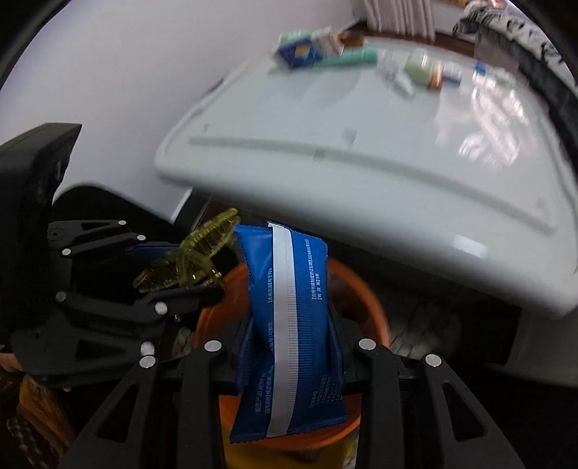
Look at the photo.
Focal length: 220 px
Between the spot at pixel [341, 78] and the spot at pixel [363, 198], which is further from where the shot was taken?
Answer: the spot at pixel [341, 78]
Depth estimate for the clip near [188, 260], please.
Answer: approx. 5.7 in
Quick one: depth of the spot at pixel [322, 248]?
Answer: approx. 4.5 in
Determine whether the spot at pixel [323, 371] is positioned at a distance of less than 2.1 in from the camera.
Answer: no
farther from camera: the spot at pixel [464, 139] or the spot at pixel [304, 245]?
Answer: the spot at pixel [464, 139]
How far does the camera sit from the spot at pixel [399, 378]?
Answer: approx. 2.4 in
Not the pixel distance, the real one: how far is the clip near [188, 260] from the spot at pixel [464, 139]?
Answer: approx. 11.0 in
